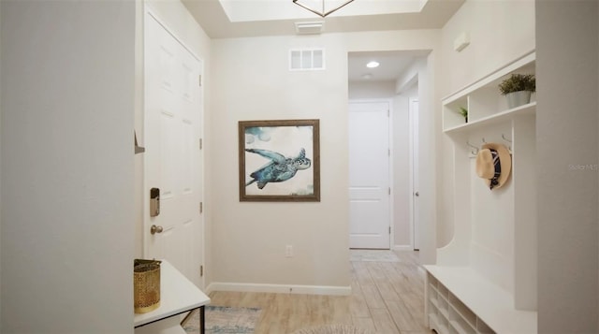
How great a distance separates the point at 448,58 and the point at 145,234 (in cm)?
292

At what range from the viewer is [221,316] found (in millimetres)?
2295

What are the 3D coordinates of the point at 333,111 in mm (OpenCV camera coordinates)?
(349, -564, 2758)

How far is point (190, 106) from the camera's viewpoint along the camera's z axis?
237 centimetres

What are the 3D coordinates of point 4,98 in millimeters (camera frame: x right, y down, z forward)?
(-726, -168, 665)

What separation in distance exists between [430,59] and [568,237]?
2.47 m

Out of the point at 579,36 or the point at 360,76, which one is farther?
the point at 360,76

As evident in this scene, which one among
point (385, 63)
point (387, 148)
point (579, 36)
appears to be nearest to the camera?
point (579, 36)

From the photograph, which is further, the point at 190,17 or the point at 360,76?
the point at 360,76

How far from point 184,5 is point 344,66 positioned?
1538mm

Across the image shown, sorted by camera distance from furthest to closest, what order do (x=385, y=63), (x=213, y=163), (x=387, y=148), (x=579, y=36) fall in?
(x=387, y=148) > (x=385, y=63) > (x=213, y=163) > (x=579, y=36)

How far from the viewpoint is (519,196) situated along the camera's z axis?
56.8 inches

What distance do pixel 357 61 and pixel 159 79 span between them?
254 cm

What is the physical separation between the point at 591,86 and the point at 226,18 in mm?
2555

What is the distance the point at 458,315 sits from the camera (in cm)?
175

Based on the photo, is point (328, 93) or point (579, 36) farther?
point (328, 93)

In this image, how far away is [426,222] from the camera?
301 centimetres

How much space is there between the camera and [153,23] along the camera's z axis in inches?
71.0

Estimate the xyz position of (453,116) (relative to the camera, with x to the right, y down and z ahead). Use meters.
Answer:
(1.20, -0.40, 2.11)

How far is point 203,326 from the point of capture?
1.14 meters

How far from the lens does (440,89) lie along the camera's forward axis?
2.71 meters

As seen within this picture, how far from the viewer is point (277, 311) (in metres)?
2.41

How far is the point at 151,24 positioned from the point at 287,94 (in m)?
1.34
